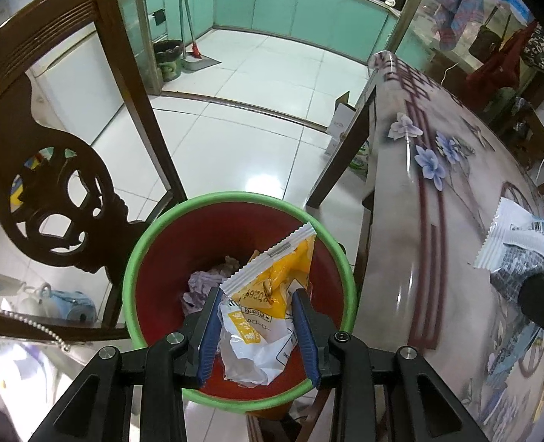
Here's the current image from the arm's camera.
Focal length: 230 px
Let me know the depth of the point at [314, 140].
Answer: In camera coordinates, the point at [314, 140] has a depth of 1249 mm.
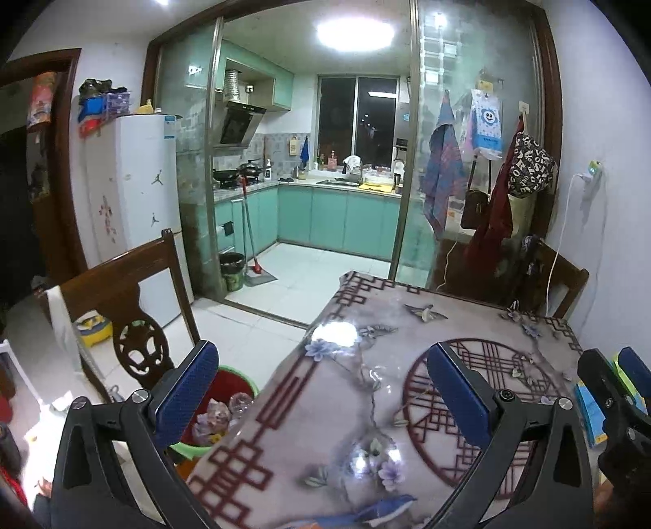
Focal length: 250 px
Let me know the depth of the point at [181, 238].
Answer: In camera coordinates, the point at [181, 238] has a depth of 1626 mm.
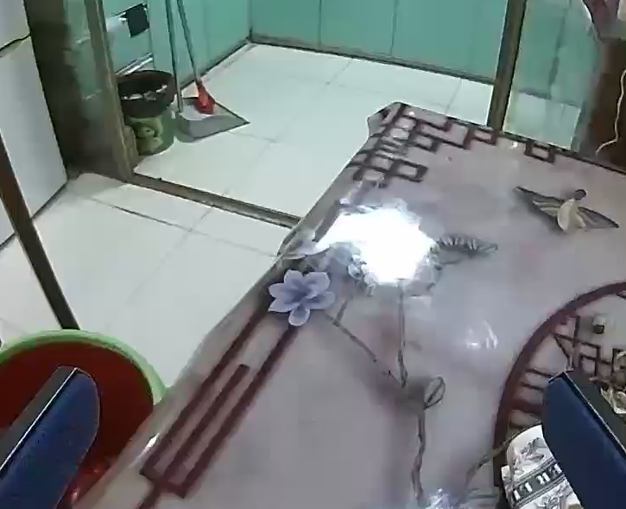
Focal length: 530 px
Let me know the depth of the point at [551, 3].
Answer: In camera coordinates, the point at [551, 3] has a depth of 979 mm.
